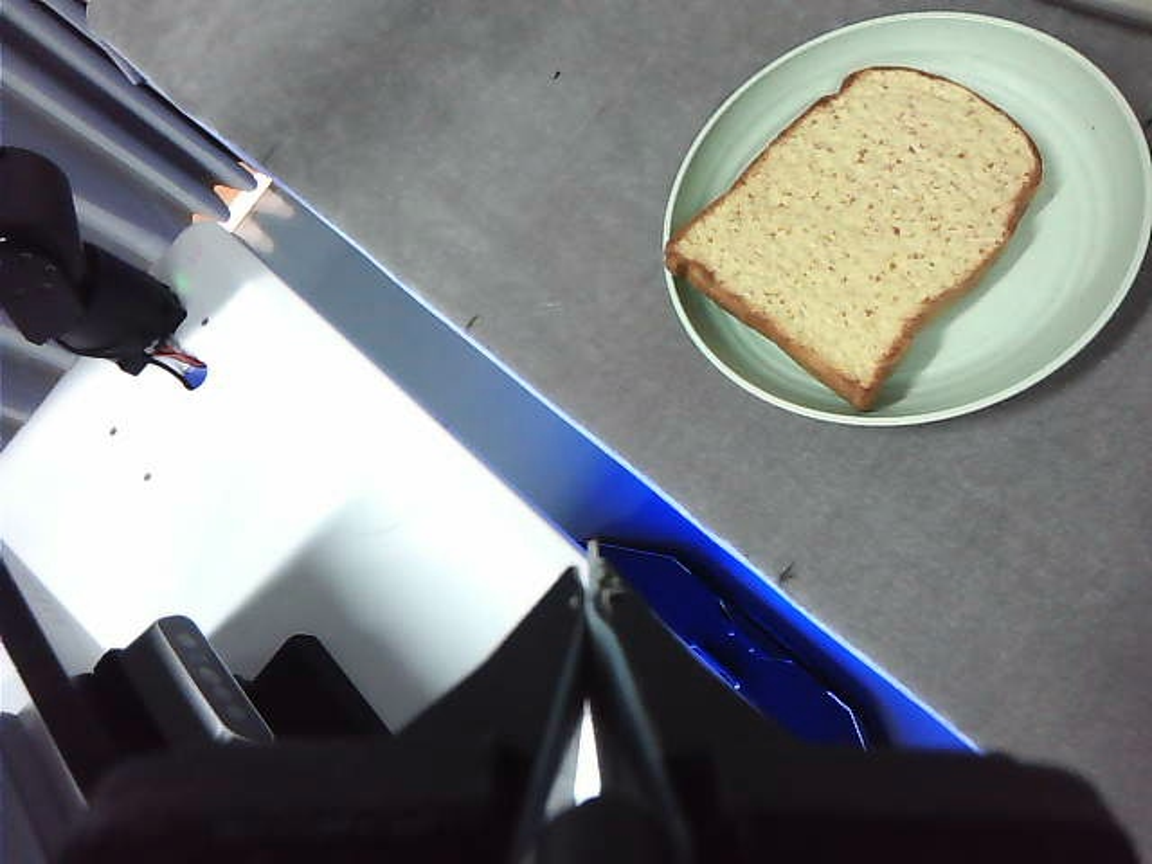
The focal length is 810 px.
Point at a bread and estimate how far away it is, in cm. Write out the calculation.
Location: (886, 198)
Opposite edges: (762, 332), (969, 90)
Size in pixels = sqrt((969 - 762)^2 + (332 - 90)^2) = 318 px
Physical size: about 14.0 cm
Distance = focal length * physical size / size in pixels = 810 * 14.0 / 318 = 35.7 cm
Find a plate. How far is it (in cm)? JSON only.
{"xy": [1062, 278], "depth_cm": 33.7}
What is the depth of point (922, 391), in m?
0.346
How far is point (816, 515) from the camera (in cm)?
35.1
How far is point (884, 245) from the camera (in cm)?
34.8
